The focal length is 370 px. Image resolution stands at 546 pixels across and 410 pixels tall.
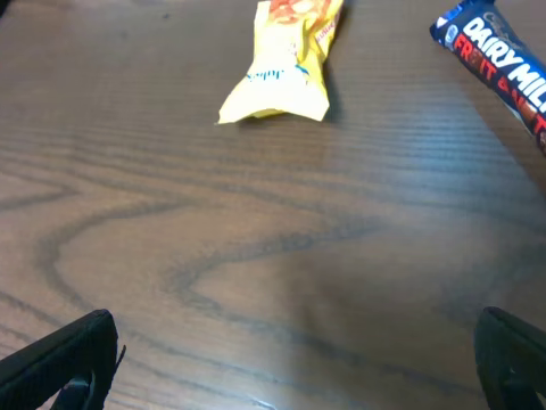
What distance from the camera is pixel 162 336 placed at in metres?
0.191

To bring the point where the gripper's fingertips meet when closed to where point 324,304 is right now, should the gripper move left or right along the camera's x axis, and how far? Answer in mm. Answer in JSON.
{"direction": "right", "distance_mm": 21}

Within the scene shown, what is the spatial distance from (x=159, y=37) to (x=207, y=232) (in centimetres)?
18.1

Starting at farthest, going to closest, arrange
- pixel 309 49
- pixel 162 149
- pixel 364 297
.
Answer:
pixel 162 149
pixel 309 49
pixel 364 297

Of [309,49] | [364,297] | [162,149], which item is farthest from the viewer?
[162,149]

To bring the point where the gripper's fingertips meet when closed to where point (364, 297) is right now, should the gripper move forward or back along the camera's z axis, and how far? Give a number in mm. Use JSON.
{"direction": "forward", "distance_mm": 77}

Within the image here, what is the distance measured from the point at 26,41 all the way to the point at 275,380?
0.368 m

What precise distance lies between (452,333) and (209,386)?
11.3 cm

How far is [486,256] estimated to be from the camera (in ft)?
0.540

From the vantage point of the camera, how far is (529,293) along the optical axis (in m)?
0.154

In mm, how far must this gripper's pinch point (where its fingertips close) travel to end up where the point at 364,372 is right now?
83

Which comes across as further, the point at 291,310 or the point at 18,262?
the point at 18,262

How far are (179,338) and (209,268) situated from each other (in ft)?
0.125

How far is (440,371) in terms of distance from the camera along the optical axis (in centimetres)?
15.1

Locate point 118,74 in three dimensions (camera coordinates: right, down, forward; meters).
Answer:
(-0.119, -0.101, 0.289)

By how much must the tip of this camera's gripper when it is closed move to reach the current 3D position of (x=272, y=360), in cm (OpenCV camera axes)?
(-0.4, 3.8, 7.7)

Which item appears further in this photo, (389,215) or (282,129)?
(282,129)

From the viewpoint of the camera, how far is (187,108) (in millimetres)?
255

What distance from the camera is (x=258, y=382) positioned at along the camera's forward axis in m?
0.169

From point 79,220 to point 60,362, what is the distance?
181 millimetres

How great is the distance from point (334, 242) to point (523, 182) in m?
0.097

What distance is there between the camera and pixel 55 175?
26.1 cm

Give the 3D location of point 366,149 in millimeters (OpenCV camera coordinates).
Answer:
(53, -31, 204)

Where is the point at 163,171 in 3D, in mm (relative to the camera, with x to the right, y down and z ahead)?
(-69, -21, 237)

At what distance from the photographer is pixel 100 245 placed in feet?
0.740

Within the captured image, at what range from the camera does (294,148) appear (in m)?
0.218

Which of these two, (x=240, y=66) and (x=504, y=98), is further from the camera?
(x=240, y=66)
